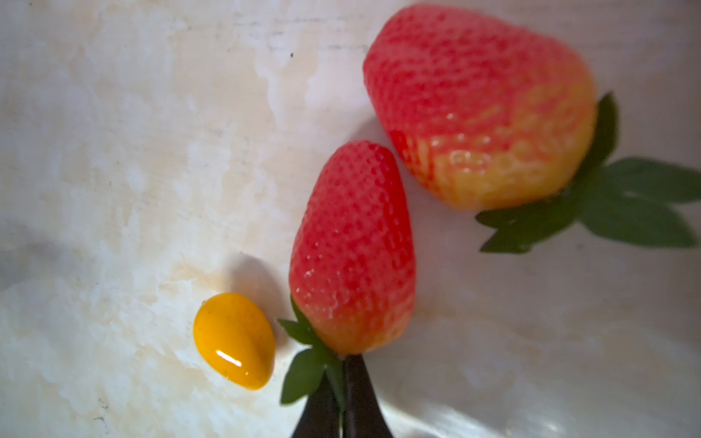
1. After swapping the positions of the yellow-orange tomato @ (234, 341) and the red strawberry @ (480, 90) in an editor, which side of the yellow-orange tomato @ (234, 341) is the red strawberry @ (480, 90) on, left or right?
Options: right | left
left
2. If the gripper is at the image centre, which way, left or right, must it move in the image to get away from the red strawberry @ (480, 90)?
Options: left | right
left
3. Which thirds line could the yellow-orange tomato @ (234, 341) reach without crossing the centre of the frame: right or left?
Options: right | left
left
